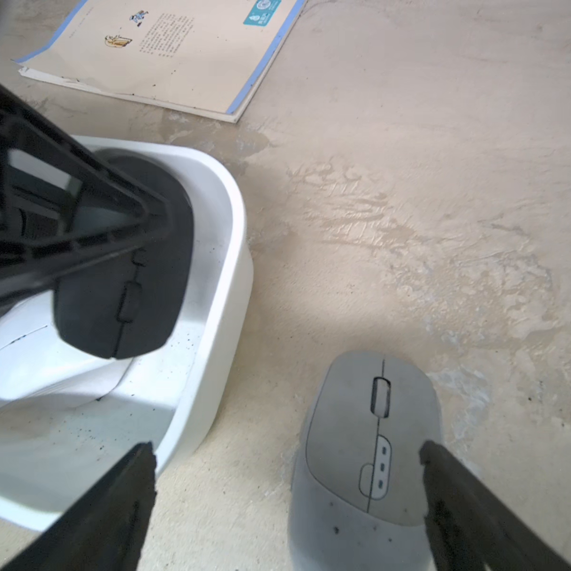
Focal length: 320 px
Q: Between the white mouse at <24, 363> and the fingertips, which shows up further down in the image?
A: The fingertips
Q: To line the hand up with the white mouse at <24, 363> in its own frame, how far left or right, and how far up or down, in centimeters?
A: Left: 15.0 cm, then down: 3.2 cm
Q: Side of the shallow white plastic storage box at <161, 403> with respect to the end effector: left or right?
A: Left
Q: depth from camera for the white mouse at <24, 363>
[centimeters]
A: 18.2 cm
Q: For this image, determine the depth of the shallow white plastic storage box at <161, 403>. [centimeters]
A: 19.2 cm
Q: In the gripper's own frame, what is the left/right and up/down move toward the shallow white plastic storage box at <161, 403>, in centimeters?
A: Left: 7.7 cm, then down: 5.8 cm
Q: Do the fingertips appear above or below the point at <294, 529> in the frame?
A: Above
